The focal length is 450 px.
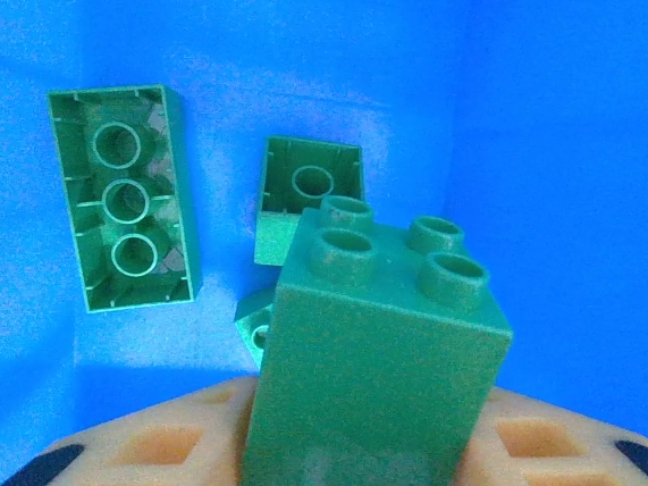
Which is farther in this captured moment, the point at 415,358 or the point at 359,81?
the point at 359,81

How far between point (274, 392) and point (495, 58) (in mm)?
120

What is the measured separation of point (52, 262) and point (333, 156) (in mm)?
92

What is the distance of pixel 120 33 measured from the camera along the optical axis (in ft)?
0.459

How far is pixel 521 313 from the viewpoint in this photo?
0.115 metres

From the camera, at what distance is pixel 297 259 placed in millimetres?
65

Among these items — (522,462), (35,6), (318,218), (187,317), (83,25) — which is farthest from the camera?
(187,317)

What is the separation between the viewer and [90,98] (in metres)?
0.129

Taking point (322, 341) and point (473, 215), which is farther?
point (473, 215)

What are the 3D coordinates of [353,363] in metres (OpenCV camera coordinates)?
(0.004, 0.017, 0.062)

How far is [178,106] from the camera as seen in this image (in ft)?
0.460

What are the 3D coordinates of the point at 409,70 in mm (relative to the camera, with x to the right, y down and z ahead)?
(29, -59, 151)

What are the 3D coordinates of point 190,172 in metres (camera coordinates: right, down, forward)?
(-0.045, -0.024, 0.150)

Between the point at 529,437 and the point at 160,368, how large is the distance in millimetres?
133

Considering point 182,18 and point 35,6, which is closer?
point 35,6

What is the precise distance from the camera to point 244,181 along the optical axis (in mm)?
154

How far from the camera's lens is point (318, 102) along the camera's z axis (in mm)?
151

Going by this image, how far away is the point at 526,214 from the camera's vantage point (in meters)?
0.116

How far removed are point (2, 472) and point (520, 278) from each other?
14.7 centimetres

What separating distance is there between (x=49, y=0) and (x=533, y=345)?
0.157 meters

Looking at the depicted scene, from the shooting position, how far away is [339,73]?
149 mm

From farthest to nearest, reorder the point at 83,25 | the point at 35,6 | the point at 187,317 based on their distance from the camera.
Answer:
the point at 187,317
the point at 83,25
the point at 35,6
